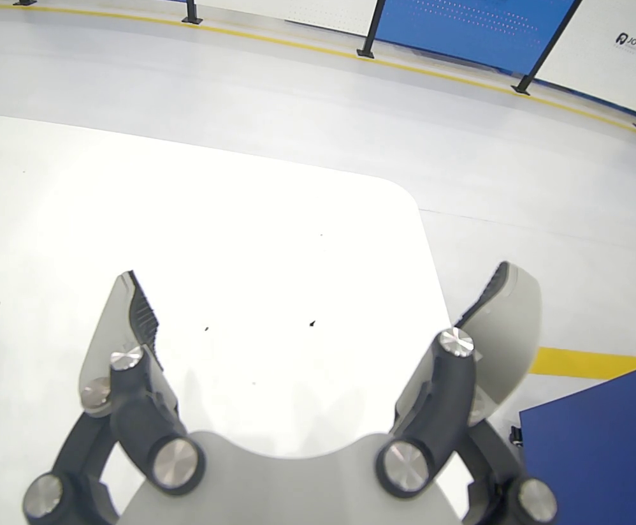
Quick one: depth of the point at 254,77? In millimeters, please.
1888

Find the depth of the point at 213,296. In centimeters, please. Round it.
28

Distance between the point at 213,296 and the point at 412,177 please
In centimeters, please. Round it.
151

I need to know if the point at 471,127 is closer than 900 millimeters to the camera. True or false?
False.

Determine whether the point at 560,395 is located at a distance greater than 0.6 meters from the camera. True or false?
True.

